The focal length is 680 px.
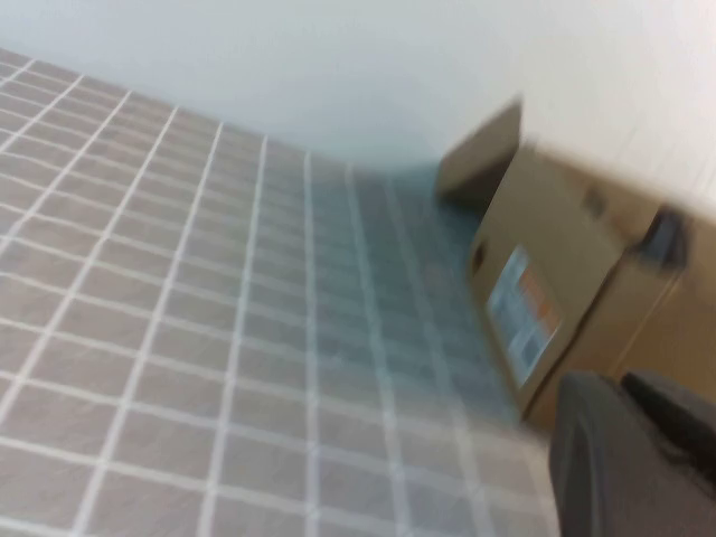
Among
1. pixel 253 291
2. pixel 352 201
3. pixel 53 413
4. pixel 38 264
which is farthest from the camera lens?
pixel 352 201

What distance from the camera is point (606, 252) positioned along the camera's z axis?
40.7 centimetres

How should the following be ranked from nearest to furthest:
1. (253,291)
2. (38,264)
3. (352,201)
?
(38,264) < (253,291) < (352,201)

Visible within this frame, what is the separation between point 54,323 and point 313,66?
17.08 inches

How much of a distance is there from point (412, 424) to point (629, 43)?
50.4cm

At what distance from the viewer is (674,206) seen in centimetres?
58.9

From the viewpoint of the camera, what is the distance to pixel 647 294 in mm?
377

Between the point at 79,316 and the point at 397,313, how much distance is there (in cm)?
22.6

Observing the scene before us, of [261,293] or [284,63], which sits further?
[284,63]

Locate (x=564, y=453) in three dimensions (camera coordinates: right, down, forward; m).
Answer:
(0.031, 0.025, 0.101)

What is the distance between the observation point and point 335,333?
1.474ft

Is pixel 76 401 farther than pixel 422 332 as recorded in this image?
No

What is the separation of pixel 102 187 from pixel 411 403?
0.28m

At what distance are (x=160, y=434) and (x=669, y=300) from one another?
0.28m

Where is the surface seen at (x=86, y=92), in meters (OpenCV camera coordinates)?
(-0.258, -0.185, 0.660)

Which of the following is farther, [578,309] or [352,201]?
[352,201]

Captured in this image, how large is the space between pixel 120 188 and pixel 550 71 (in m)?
0.45

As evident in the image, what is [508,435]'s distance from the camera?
0.43 metres

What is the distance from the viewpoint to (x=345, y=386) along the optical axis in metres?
0.41

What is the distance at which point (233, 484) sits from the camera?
310 mm

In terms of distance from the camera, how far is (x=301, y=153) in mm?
732

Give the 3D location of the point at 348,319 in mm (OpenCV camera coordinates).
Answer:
(-4, 25, 471)

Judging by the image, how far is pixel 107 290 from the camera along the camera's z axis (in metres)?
0.40
